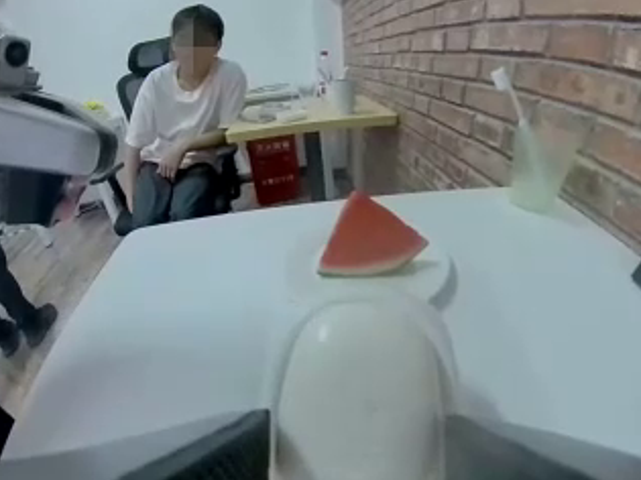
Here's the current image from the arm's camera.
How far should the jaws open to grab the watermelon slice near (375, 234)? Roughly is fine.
6 cm

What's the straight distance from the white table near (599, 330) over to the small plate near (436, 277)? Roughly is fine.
14 cm

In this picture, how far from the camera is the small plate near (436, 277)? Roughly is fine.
26 cm

